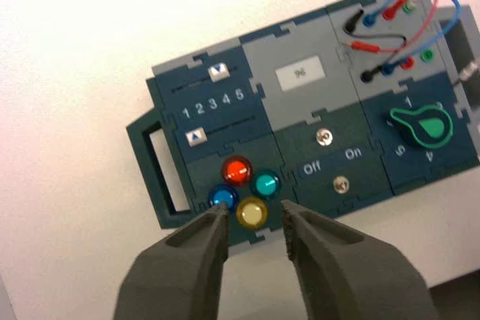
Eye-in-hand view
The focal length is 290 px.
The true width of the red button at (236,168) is 3.1 centimetres.
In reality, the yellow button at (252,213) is 3.3 centimetres wide.
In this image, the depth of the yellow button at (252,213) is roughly 30.0 centimetres.
